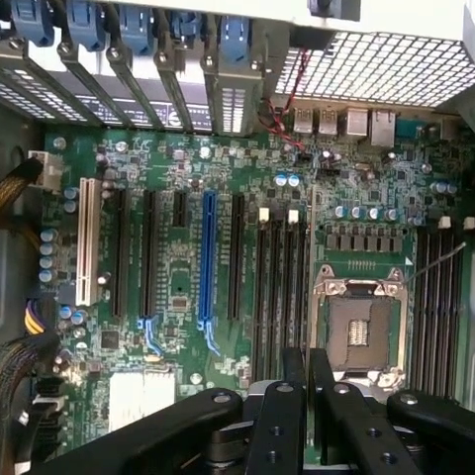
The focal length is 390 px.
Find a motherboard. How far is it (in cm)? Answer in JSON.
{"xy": [201, 254], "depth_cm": 27.5}
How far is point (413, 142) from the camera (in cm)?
30.1
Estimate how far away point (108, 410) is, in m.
0.277
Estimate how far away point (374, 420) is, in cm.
9.0
